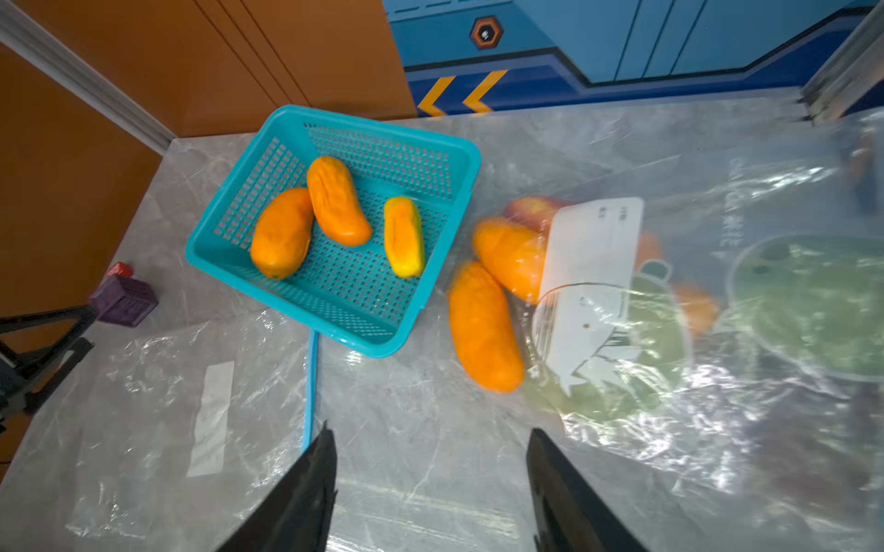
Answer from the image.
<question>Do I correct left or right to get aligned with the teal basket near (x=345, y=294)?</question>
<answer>left</answer>
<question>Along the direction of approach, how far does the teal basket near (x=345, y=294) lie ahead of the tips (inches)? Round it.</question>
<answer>13</answer>
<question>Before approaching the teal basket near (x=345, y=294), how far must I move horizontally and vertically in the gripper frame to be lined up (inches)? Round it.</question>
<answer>left 5, then down 6</answer>
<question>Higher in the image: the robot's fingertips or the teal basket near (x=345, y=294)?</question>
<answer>the teal basket near (x=345, y=294)</answer>
